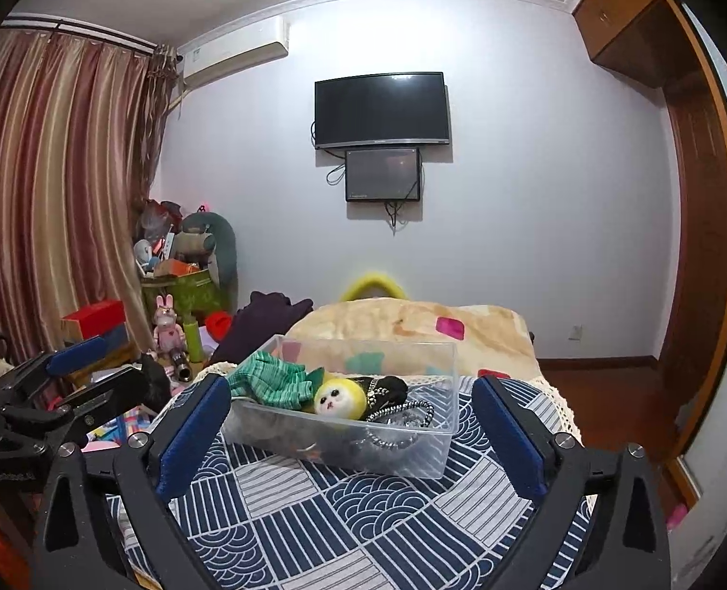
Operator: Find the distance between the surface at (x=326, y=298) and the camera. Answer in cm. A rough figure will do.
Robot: 178
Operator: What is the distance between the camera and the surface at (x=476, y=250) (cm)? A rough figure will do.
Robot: 153
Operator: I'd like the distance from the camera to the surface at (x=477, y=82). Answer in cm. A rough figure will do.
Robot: 127
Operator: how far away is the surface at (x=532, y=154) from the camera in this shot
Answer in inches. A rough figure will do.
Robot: 52
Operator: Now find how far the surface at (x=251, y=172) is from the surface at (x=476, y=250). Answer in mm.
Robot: 1428
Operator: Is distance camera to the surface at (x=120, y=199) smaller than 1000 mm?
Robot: No.
